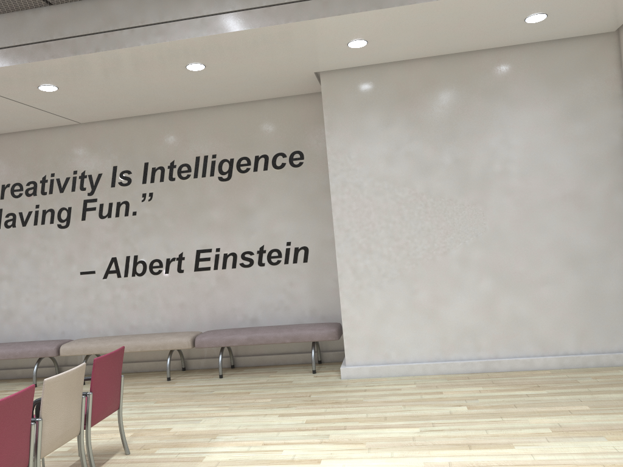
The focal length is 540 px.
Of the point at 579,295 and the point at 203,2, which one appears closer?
the point at 203,2

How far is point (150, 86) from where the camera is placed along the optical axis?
6123mm

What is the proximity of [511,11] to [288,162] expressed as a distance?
327 centimetres

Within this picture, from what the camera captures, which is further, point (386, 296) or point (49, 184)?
point (49, 184)

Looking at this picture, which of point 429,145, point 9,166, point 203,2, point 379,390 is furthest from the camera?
point 9,166

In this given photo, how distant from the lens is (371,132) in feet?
20.0

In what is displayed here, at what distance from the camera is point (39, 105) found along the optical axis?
6.48m

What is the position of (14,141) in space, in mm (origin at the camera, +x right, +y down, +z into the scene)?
(-4251, -1319, 7733)

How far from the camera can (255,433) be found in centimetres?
463

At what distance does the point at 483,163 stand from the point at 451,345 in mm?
2038

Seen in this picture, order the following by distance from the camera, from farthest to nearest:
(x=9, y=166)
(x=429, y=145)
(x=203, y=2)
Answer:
1. (x=9, y=166)
2. (x=429, y=145)
3. (x=203, y=2)

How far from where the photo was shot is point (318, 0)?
4638 millimetres

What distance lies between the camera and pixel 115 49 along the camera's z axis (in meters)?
4.93

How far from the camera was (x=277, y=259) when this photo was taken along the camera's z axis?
7146mm

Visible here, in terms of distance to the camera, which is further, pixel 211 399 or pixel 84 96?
pixel 84 96

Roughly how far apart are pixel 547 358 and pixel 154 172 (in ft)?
17.7

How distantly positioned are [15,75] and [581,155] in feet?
19.3

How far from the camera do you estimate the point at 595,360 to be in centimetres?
569

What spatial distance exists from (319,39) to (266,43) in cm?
50

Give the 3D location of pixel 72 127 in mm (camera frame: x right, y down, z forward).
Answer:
(-3361, -1493, 7594)

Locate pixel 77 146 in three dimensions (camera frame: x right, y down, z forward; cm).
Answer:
(-329, -123, 758)

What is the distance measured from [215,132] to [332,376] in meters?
3.55

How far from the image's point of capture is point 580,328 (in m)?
5.77
